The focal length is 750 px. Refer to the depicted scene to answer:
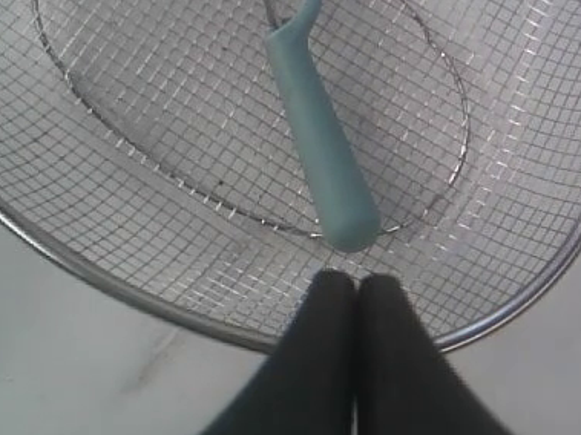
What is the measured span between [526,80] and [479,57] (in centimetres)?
2.4

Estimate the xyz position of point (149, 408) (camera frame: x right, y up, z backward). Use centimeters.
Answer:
(-5.8, -7.9, -33.6)

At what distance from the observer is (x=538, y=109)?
32.6 cm

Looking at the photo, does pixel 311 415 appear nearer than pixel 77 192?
Yes

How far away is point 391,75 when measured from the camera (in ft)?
1.094

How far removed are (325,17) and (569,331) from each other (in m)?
0.174

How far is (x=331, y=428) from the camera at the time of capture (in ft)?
0.264

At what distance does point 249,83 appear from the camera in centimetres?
34.0

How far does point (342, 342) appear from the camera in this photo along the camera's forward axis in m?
0.096

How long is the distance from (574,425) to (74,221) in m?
0.230

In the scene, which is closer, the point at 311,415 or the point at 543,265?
the point at 311,415

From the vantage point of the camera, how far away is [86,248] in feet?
1.128

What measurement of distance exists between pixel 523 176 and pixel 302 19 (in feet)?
0.389

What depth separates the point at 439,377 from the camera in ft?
0.287

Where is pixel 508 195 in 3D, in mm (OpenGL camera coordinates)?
(95, 9, -326)

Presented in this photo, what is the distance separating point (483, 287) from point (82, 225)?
17.7cm

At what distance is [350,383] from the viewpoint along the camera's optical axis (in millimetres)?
98

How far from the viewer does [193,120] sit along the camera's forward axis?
34.1 cm

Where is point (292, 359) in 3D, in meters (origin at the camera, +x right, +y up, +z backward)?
(0.000, -0.017, -0.092)

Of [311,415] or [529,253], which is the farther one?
[529,253]
